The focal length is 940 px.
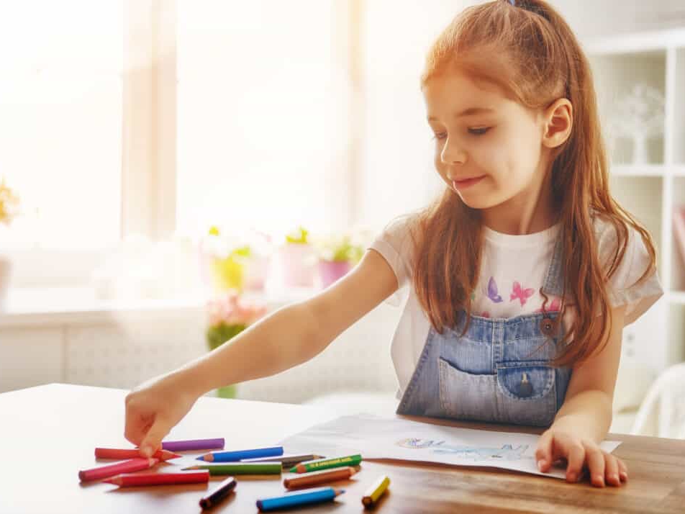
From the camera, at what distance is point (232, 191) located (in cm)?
297

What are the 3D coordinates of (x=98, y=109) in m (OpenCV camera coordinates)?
(-0.68, -0.41, 2.63)

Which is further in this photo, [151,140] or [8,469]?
[151,140]

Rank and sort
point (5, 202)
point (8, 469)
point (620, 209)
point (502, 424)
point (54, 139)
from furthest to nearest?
point (54, 139) > point (5, 202) > point (620, 209) > point (502, 424) > point (8, 469)

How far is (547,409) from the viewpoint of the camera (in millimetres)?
1226

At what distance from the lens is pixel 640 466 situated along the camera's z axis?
944 millimetres

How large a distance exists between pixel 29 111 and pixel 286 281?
0.90 meters

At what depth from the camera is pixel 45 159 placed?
253 centimetres

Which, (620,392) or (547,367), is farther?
(620,392)

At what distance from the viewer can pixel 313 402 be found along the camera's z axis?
106 inches

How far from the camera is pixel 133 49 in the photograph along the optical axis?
267 centimetres

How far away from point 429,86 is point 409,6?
1990mm

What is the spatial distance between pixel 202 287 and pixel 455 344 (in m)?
1.48

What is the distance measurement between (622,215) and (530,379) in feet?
0.96

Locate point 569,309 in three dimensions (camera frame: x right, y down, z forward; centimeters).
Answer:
(30, 7, 126)

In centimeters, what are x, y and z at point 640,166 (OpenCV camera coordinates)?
(94, -29, 298)

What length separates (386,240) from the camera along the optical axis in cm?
137

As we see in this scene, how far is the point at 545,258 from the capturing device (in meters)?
1.32

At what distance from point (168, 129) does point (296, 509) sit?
6.87ft

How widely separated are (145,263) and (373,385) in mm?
834

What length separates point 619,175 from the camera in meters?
3.04

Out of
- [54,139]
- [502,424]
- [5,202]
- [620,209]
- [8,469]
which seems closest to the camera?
[8,469]

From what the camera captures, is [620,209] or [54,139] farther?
[54,139]
